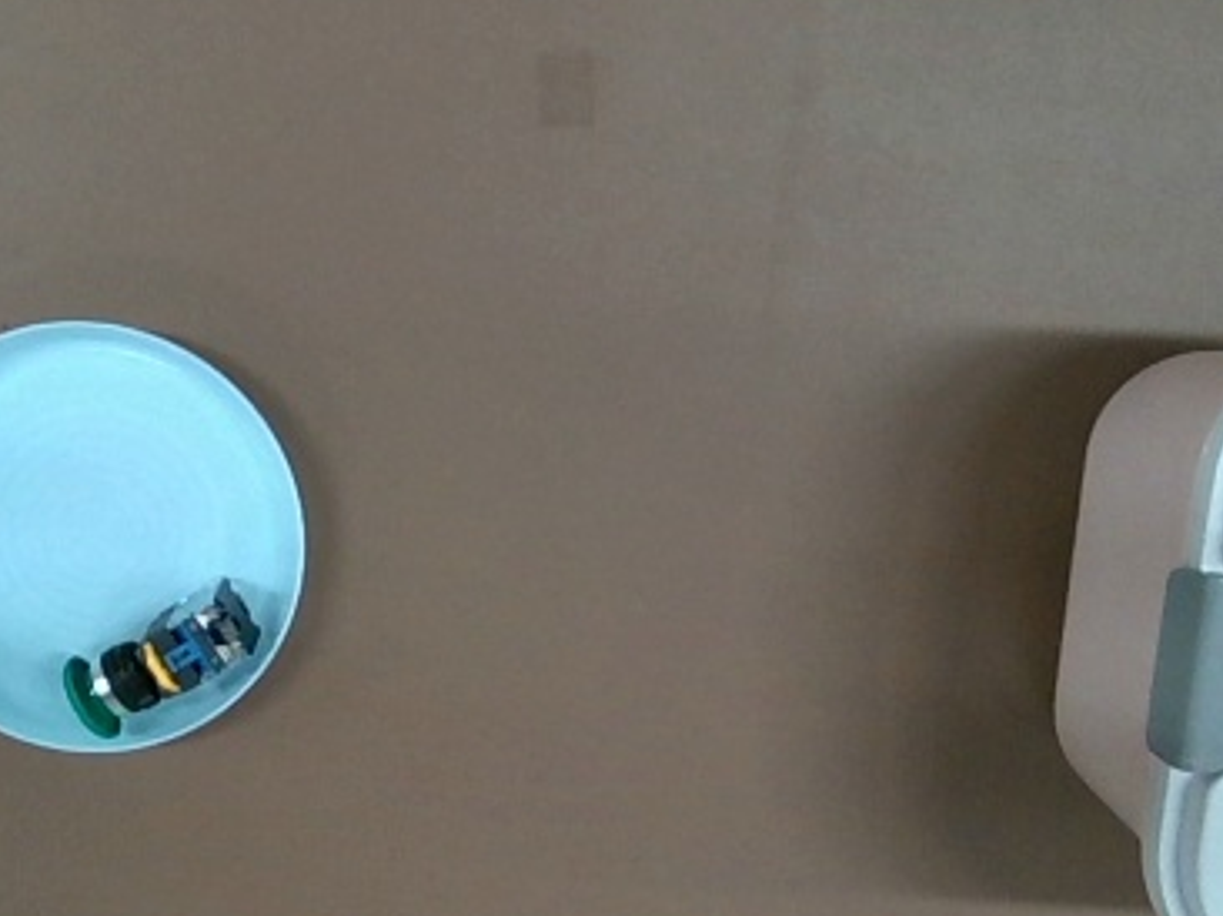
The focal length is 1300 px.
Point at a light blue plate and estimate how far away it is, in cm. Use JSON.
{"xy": [75, 476], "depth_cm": 55.6}
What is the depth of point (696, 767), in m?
0.577
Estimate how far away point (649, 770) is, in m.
0.577
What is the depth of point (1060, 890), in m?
0.584
